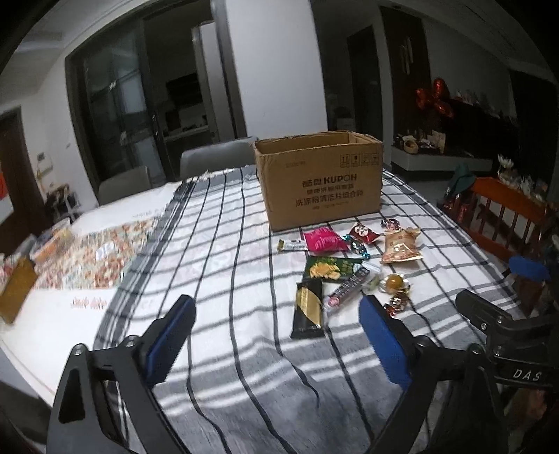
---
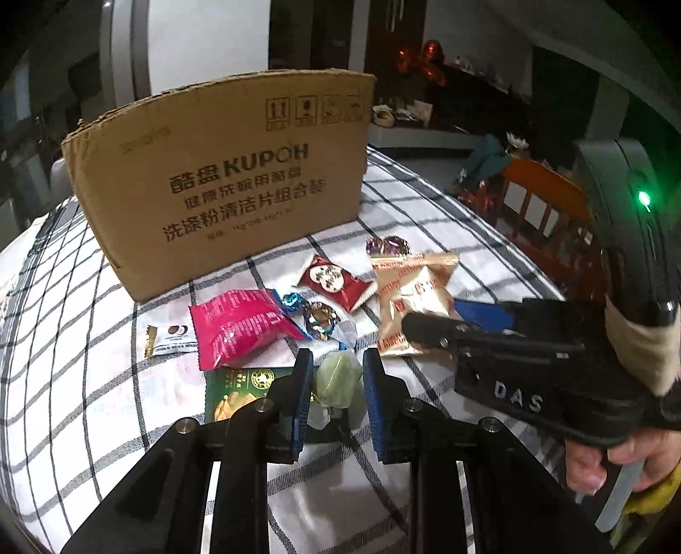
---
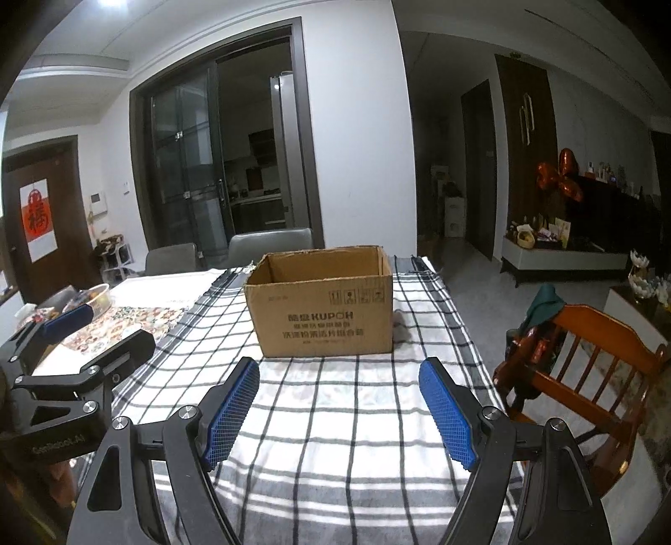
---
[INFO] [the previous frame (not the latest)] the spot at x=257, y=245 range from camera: 21.8 centimeters.
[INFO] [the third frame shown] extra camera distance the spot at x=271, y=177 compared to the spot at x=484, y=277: 140.8 centimeters.
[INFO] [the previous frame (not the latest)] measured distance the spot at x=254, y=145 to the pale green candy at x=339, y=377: 15.3 centimeters.
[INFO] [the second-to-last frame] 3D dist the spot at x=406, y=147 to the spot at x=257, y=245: 266.8 centimeters.
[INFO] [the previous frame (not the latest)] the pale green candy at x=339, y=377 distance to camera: 11.4 centimeters.
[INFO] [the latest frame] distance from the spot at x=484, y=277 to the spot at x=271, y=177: 327.7 centimeters.
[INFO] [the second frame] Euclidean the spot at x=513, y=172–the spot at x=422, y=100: 239.0 centimeters.
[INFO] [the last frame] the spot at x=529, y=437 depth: 6.3 centimeters.
